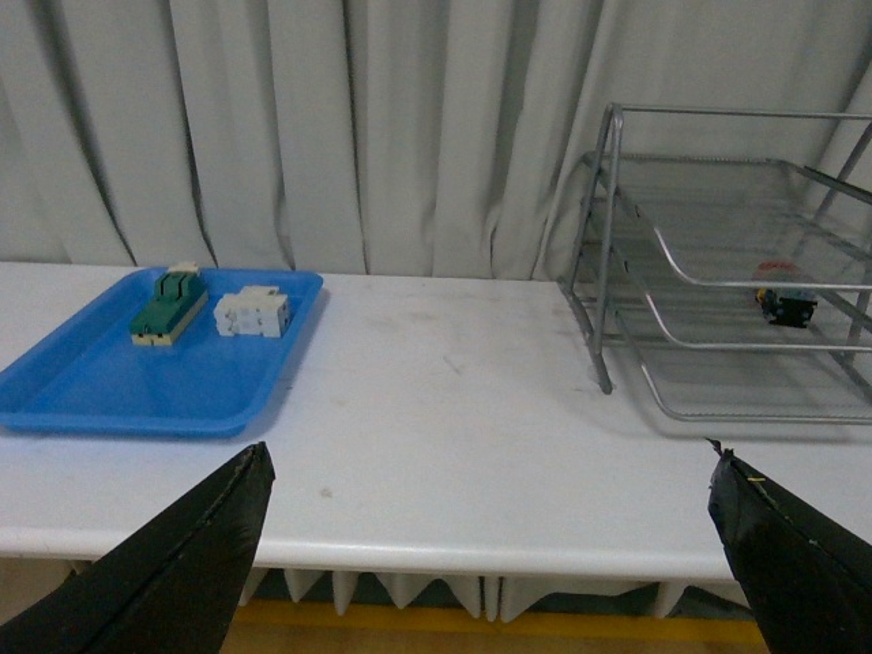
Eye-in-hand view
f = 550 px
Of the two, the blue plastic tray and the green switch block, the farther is the green switch block.
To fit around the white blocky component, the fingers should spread 83mm.
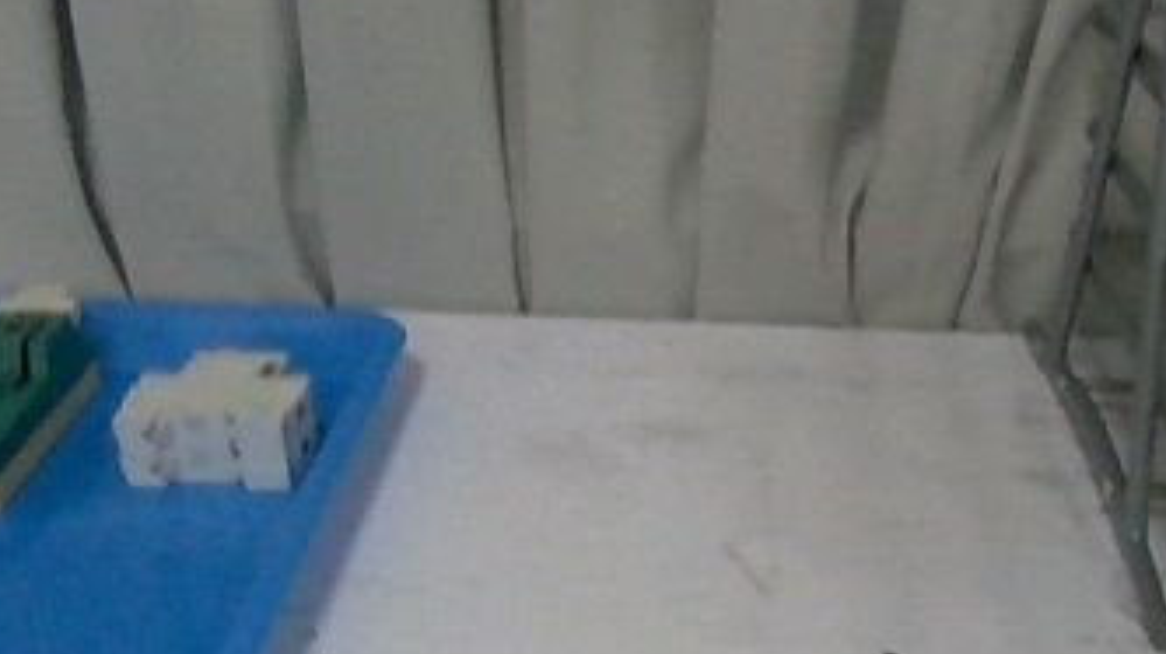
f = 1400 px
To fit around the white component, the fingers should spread 84mm.
